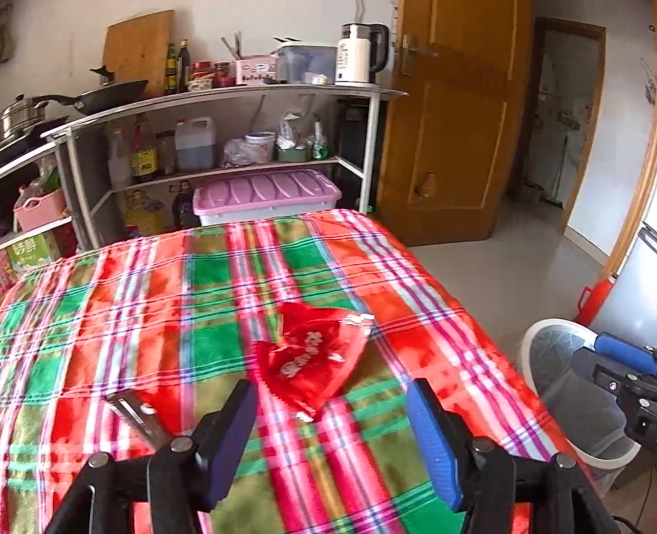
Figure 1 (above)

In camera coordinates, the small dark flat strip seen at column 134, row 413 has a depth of 0.154 m.
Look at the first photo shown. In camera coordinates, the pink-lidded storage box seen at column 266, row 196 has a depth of 1.038 m.
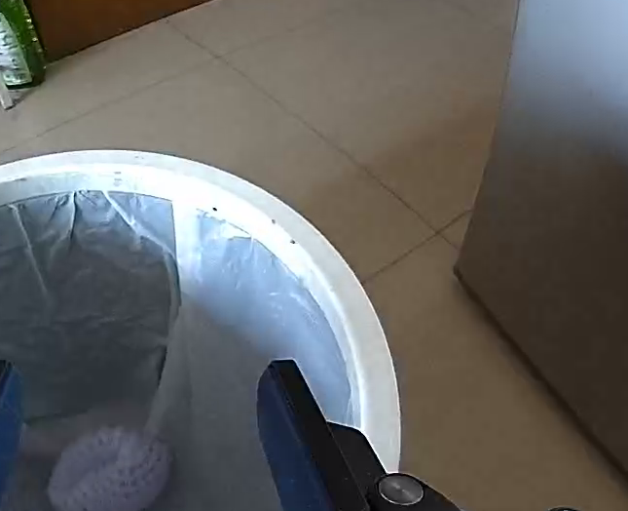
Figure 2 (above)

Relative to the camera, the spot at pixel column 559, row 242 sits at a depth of 0.575 m.
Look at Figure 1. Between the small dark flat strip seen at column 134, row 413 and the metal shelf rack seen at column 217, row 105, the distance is 1.269 m.
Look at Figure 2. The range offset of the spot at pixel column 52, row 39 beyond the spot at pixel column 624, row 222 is 0.605 m.
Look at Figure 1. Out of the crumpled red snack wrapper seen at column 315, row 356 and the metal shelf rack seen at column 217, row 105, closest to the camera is the crumpled red snack wrapper.
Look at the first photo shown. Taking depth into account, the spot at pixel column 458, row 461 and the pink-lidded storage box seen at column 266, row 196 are 1.052 m apart.
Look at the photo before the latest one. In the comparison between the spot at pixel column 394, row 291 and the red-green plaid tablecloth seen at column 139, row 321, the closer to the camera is the red-green plaid tablecloth seen at column 139, row 321.
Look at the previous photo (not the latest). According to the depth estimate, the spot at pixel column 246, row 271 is 0.320 m from the camera.
